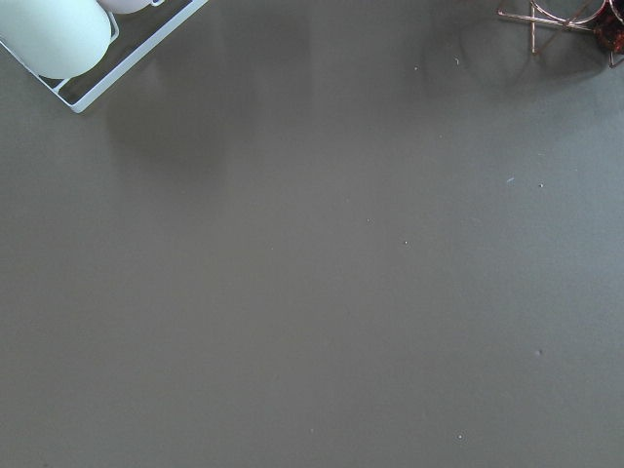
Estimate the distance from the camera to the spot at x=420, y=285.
42.9 cm.
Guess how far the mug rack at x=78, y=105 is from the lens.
42.8 cm.
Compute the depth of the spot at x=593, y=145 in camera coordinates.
47.1 cm.
